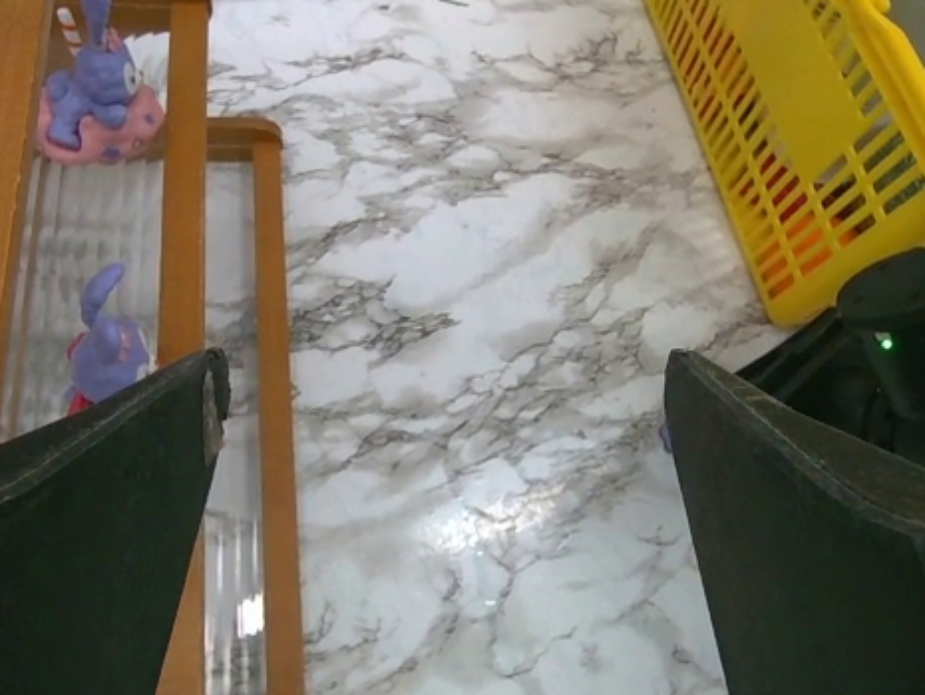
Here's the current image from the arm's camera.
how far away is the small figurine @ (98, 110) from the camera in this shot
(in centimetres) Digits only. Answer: 36.8
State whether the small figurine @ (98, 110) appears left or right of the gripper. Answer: left
